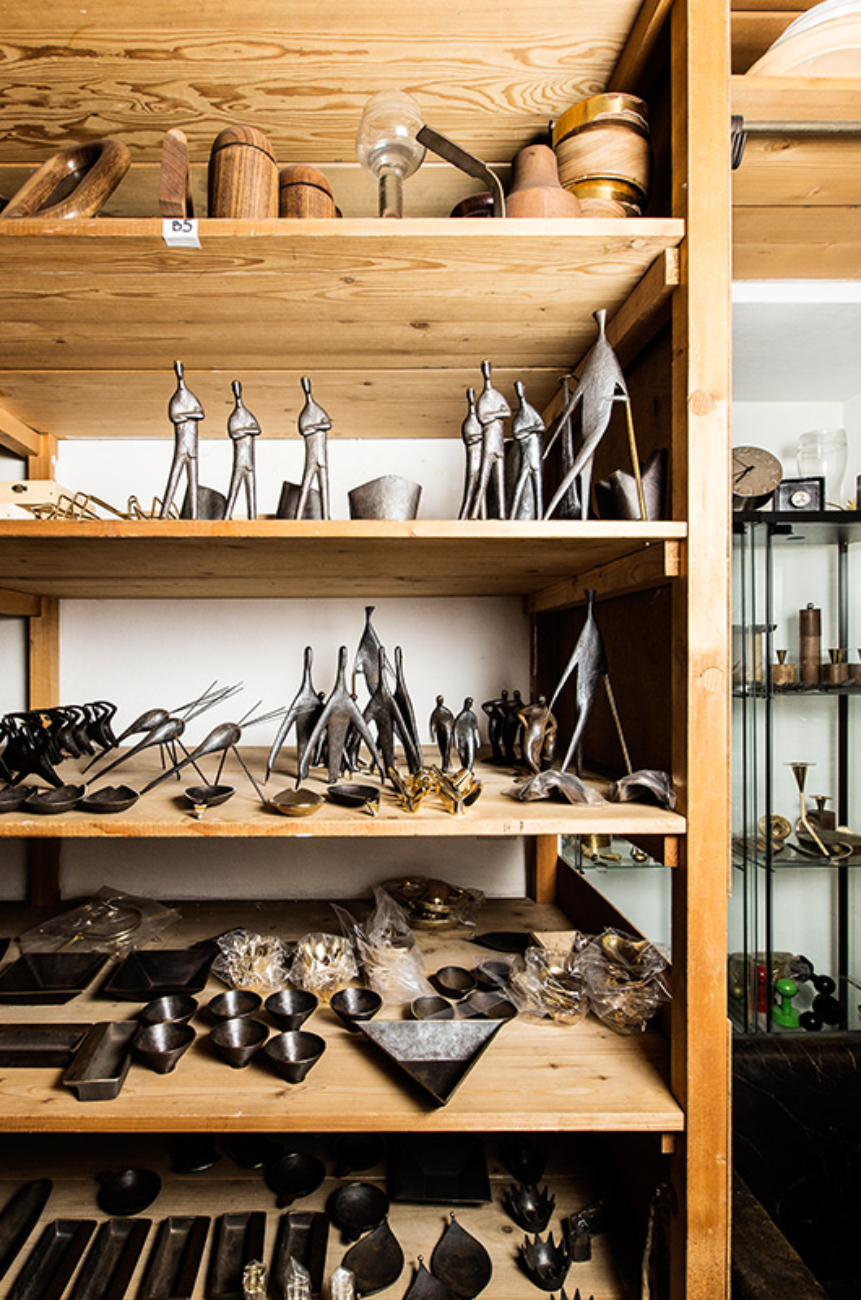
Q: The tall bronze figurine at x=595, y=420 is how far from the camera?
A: 0.95 m
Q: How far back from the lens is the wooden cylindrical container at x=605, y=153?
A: 0.95 m
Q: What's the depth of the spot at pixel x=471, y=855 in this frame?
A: 1.46 m
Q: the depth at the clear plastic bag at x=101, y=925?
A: 1.26 m
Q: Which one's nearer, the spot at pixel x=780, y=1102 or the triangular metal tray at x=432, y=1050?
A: The triangular metal tray at x=432, y=1050
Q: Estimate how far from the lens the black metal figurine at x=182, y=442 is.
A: 0.98 m
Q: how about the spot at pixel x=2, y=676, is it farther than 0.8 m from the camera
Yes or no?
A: Yes
